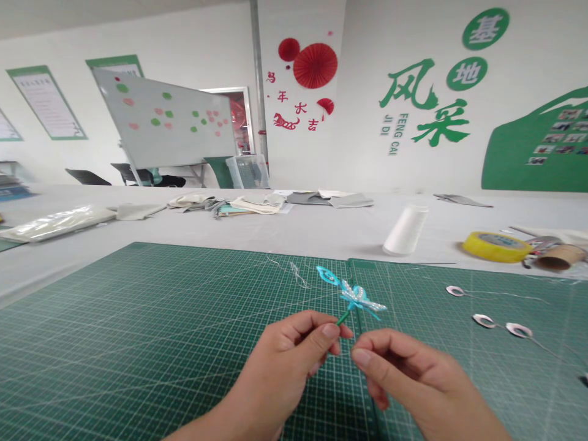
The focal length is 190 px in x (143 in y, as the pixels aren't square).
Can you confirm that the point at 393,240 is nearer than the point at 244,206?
Yes

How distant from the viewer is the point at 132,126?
1.693m

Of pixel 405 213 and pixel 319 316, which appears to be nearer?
pixel 319 316

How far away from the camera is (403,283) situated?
39.5 centimetres

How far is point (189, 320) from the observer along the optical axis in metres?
0.306

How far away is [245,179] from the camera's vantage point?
2.772m

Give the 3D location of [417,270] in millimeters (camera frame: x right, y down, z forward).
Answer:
(280, 148, 439)

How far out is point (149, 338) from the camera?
278 millimetres

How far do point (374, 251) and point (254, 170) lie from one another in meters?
2.654

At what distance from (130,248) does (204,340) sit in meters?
0.458

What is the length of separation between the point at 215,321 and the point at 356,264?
12.64 inches

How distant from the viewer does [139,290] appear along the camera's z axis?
0.376 m

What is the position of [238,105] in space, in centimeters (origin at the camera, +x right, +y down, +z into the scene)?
(-85.5, -232.6, 285.4)

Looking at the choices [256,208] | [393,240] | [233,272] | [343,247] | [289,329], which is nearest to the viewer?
[289,329]

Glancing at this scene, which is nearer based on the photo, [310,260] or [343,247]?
[310,260]

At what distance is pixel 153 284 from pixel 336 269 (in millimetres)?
398

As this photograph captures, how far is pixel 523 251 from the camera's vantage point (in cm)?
48.4

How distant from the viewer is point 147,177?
3223 millimetres

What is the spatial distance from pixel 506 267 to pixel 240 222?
2.490ft

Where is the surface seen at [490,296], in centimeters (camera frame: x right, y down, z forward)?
(36.9, 18.8, 36.7)

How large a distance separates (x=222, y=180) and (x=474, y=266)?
260.1 centimetres

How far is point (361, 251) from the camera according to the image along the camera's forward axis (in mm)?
513

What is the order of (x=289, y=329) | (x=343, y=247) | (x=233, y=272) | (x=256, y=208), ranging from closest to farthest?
(x=289, y=329)
(x=233, y=272)
(x=343, y=247)
(x=256, y=208)
